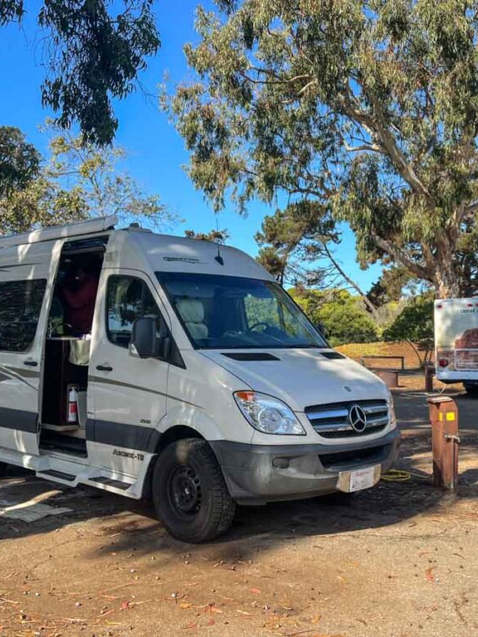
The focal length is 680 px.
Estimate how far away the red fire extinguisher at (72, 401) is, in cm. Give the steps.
Endpoints: (72, 384), (72, 424)
Real size ≈ 39.9 cm
Size in pixels = 424 − 384 = 40 px
Depth = focal length × real size ÷ size in pixels = 680 × 39.9 ÷ 40 = 678.3 cm
